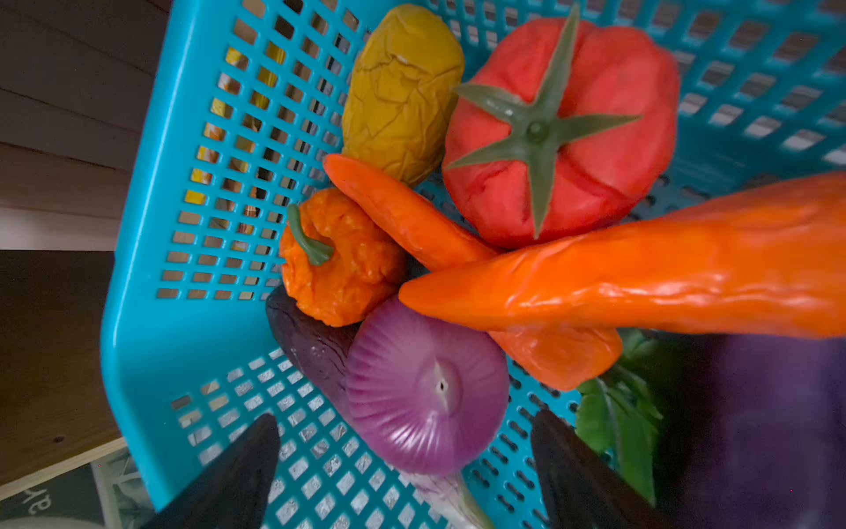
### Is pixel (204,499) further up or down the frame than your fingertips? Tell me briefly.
Pixel (204,499) is further down in the frame.

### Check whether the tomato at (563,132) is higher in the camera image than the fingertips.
Yes.

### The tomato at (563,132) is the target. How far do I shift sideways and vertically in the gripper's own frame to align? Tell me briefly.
Shift 1.9 inches right and 3.1 inches up.

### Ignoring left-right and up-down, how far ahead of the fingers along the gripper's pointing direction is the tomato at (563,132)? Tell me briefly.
Something like 1 inch.

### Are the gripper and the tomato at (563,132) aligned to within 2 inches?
no

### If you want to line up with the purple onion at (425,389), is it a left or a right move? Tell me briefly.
It's right for the purple onion at (425,389).

